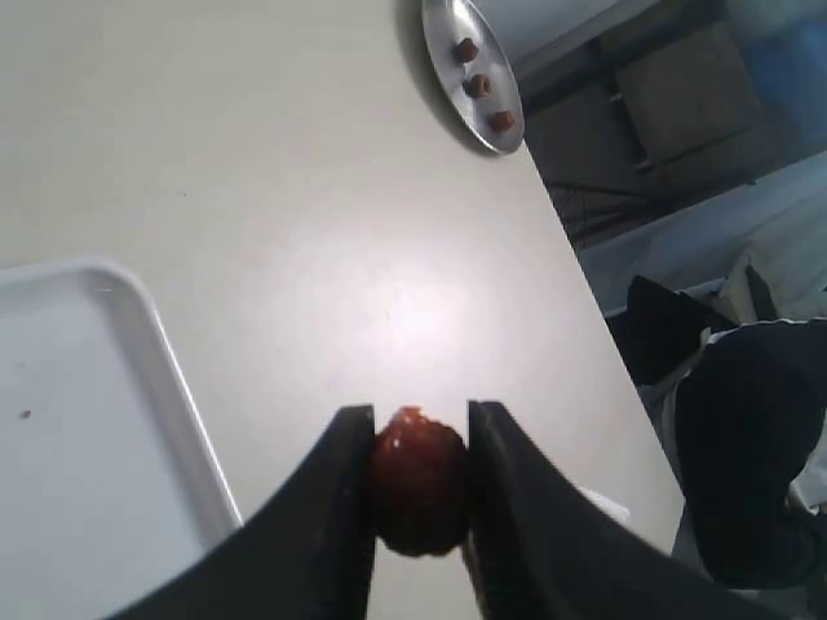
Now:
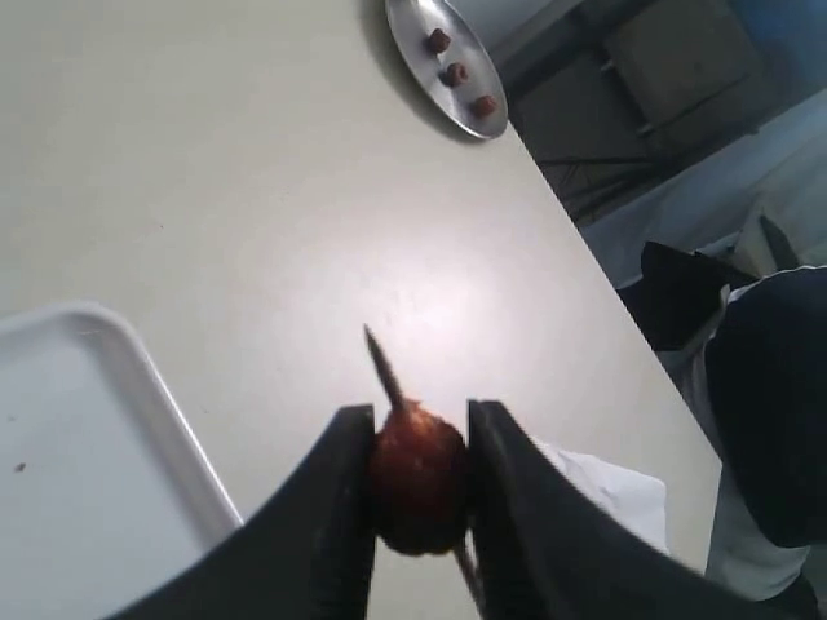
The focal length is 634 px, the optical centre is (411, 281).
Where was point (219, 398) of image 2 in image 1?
[219, 372]
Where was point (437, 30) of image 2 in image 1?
[467, 39]
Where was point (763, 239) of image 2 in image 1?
[746, 288]
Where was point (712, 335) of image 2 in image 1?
[687, 374]
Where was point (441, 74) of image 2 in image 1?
[465, 83]
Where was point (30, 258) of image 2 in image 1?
[54, 209]
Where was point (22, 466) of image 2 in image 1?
[26, 414]
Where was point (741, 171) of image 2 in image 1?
[733, 218]
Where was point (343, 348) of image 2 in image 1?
[342, 339]
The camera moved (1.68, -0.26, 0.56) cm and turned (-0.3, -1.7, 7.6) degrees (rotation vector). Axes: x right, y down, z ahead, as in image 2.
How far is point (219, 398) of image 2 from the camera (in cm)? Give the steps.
In image 1: (219, 372)
Lens distortion: small
With the camera's turn undone = (219, 372) rotated by (0.3, 1.7, -7.6) degrees = (253, 391)
Disparity in x = 253 - 219 = 34 px
Pixels from centre = 253 - 411 = -158 px
Depth = (focal length · move right - pixels from centre · move ahead) / disparity = (634 · 1.68 - (-158) · 0.56) / 34 = (1065.12 - (-88.48)) / 34 = 1153.6 / 34 = 33.9 cm
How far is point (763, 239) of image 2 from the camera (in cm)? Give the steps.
In image 1: (746, 288)
Lens distortion: small
With the camera's turn undone = (746, 288) rotated by (0.3, 1.7, -7.6) degrees = (768, 238)
Disparity in x = 768 - 763 = 5 px, too small to triangulate
Estimated depth ≈ 158.9 cm
